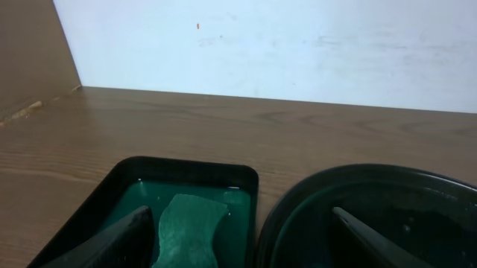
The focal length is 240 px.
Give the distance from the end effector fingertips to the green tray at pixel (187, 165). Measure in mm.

252 millimetres

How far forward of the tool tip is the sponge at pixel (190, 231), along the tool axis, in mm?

110 millimetres

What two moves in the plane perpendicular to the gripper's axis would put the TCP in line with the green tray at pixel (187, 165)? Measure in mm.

left 73 millimetres, down 115 millimetres

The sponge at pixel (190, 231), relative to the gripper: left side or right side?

left

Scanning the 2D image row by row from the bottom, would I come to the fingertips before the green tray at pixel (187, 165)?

yes

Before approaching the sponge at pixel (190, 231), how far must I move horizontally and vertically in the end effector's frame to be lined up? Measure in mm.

left 51 millimetres, down 128 millimetres

